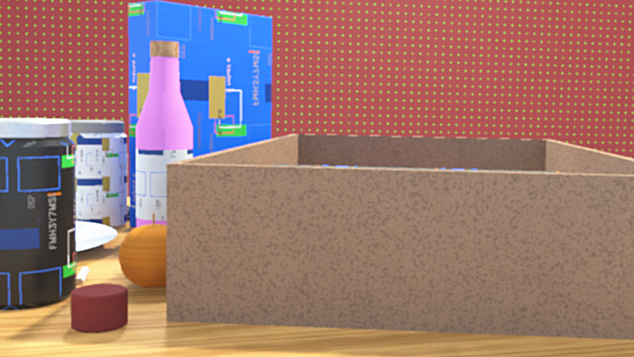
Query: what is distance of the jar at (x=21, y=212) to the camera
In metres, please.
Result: 0.574 m
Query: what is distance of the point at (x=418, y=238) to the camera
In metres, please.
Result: 0.527 m
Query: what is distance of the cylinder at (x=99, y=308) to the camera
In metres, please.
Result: 0.527 m
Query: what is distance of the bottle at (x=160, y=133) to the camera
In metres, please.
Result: 0.771 m
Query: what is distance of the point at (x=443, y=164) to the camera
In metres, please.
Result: 1.104 m
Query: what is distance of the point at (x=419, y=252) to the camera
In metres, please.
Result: 0.528 m
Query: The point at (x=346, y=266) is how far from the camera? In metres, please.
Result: 0.536 m
